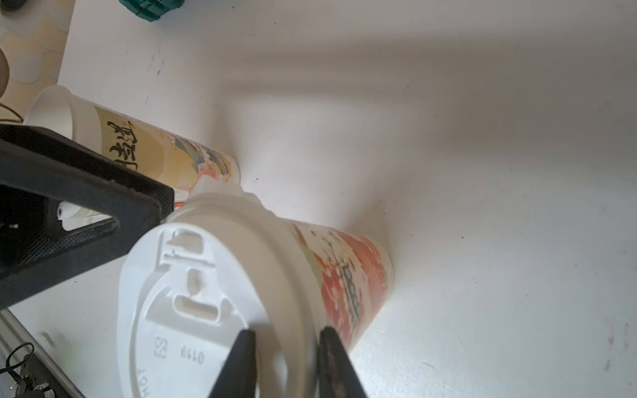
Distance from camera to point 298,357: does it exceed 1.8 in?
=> yes
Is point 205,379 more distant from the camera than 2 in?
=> yes
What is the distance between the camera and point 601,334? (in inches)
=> 8.3
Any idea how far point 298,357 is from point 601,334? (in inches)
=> 8.0
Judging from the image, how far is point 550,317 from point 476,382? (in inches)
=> 2.4
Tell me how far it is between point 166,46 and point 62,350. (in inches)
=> 17.9
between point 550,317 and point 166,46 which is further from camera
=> point 166,46
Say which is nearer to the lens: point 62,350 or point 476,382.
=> point 476,382
